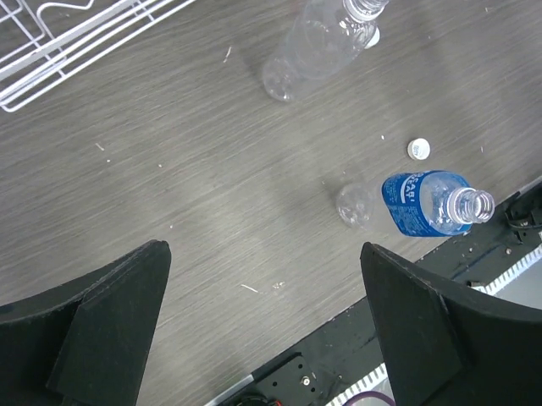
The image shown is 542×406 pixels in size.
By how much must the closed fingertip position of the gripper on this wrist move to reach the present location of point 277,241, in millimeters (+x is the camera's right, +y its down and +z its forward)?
(11, 29, 284)

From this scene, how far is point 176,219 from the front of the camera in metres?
0.396

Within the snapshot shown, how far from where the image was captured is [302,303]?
17.59 inches

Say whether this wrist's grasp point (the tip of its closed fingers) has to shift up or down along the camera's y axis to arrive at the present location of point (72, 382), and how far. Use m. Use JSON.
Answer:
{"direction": "down", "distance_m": 0.023}

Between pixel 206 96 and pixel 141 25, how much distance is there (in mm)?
104

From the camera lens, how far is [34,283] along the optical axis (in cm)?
35.6

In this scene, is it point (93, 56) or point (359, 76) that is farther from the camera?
point (359, 76)

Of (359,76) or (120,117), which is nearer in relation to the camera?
(120,117)

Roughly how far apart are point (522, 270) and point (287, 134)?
47.3 centimetres

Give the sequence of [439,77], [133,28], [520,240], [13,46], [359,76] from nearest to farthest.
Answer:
[13,46] → [133,28] → [359,76] → [439,77] → [520,240]

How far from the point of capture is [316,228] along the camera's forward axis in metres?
0.449

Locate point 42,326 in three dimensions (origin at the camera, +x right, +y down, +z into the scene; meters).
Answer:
(-0.045, 0.024, 0.065)

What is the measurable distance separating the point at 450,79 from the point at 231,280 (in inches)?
17.46

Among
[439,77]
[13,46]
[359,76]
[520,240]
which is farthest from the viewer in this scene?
[520,240]

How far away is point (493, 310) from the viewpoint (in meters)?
0.069

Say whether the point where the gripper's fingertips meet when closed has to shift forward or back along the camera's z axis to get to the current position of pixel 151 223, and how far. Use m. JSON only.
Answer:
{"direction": "forward", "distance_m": 0.239}

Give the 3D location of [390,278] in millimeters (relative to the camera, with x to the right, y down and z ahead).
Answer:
(40, 25, 113)

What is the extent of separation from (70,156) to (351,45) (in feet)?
1.018

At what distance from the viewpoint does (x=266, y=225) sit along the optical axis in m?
0.429

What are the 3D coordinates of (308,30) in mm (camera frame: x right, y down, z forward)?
(31, -147, 280)

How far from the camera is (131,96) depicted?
1.239ft

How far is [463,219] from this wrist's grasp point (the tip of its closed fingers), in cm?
20.8

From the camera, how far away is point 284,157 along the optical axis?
1.421 feet

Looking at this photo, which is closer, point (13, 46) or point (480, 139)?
point (13, 46)

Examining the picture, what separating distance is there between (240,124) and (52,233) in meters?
0.246

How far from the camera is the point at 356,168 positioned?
46.4 centimetres

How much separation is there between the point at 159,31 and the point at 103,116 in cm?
11.8
